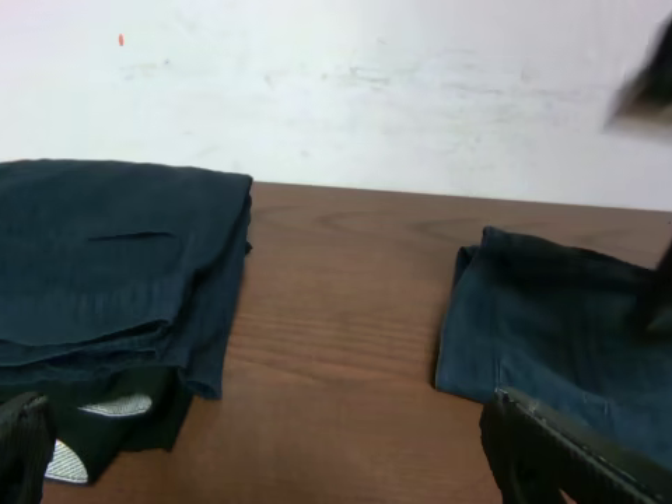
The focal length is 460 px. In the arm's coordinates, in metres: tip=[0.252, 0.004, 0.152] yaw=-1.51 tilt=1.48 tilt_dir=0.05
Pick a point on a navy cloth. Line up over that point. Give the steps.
Navy cloth: at (539, 338)
Where the gripper would land: below the picture
Offset right in the picture ≈ 0.220 m
Offset up in the picture ≈ 0.198 m
Picture right, in the arm's axes = (cos(yaw), sin(yaw)) = (cos(-1.51), sin(-1.51)) = (0.061, -0.998)
Picture up, in the arm's axes = (-sin(yaw), cos(yaw)) = (0.998, 0.061)
Move = offset right × picture right + offset up × picture up = 0.220 × (0.061, -0.998) + 0.198 × (0.998, 0.061) = (0.211, -0.207) m
Target = tip + move = (0.252, 0.004) + (0.211, -0.207) = (0.463, -0.203) m
Distance to move = √(0.211² + (-0.207)²) = 0.296 m
Lined up already (within 0.02 m)? 0.296 ≥ 0.02, so no
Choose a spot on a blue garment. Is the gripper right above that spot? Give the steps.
Blue garment: at (35, 272)
Where the gripper would land: below the picture
Offset right in the picture ≈ -0.153 m
Offset up in the picture ≈ 0.199 m
Picture right, in the arm's axes = (cos(yaw), sin(yaw)) = (cos(-1.51), sin(-1.51)) = (0.061, -0.998)
Picture up, in the arm's axes = (-sin(yaw), cos(yaw)) = (0.998, 0.061)
Move = offset right × picture right + offset up × picture up = -0.153 × (0.061, -0.998) + 0.199 × (0.998, 0.061) = (0.189, 0.165) m
Target = tip + move = (0.252, 0.004) + (0.189, 0.165) = (0.441, 0.169) m
Distance to move = √(0.189² + 0.165²) = 0.251 m
Lined up (within 0.02 m)? 0.251 ≥ 0.02, so no
